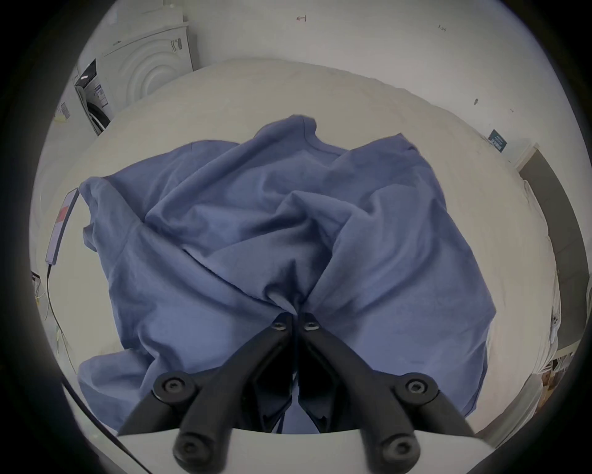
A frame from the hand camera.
Which is the more faraway one, point x=388, y=241 or point x=391, y=168? Answer: point x=391, y=168
What's the depth to point x=163, y=281 (centimeters)? No need to be exact. Leave out the unit. Answer: 11
Which of these is closer to the viewer: point x=191, y=349 or point x=450, y=231? Answer: point x=191, y=349
